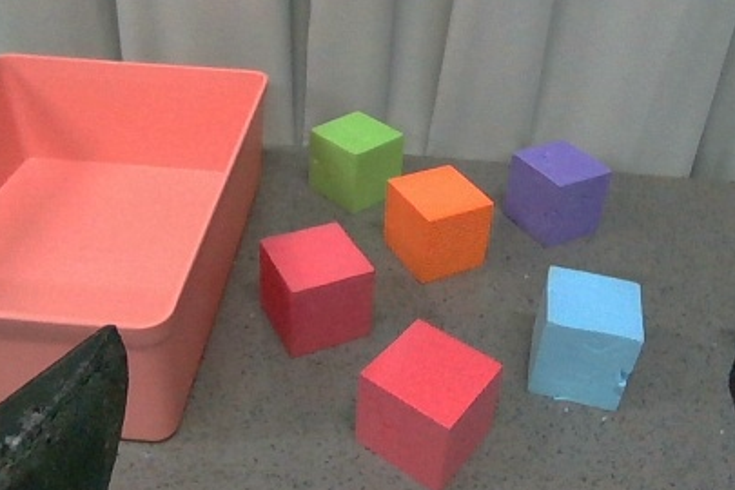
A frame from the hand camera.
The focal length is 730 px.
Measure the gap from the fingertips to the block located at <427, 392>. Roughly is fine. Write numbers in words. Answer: Three hundred two millimetres
